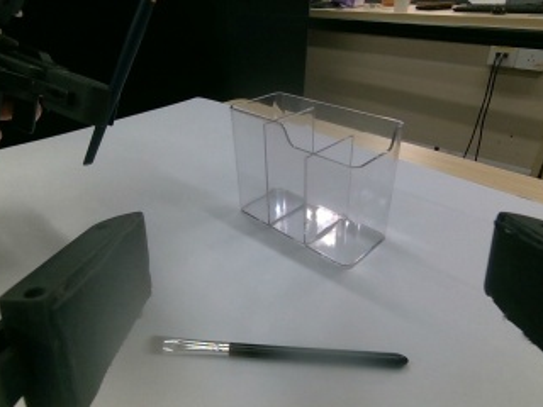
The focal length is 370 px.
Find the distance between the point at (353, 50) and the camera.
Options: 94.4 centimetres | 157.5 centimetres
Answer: 157.5 centimetres
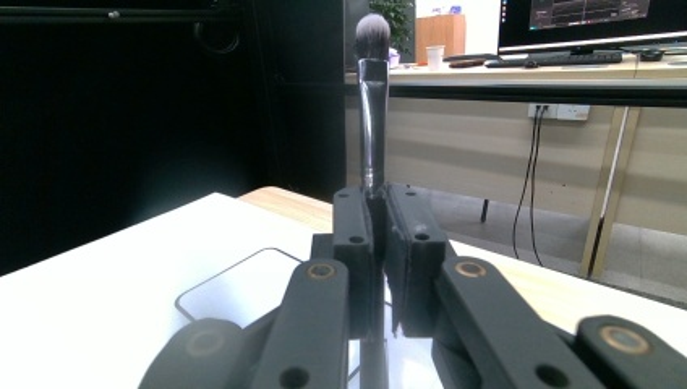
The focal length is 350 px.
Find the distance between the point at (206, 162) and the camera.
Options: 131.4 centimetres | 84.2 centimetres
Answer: 131.4 centimetres
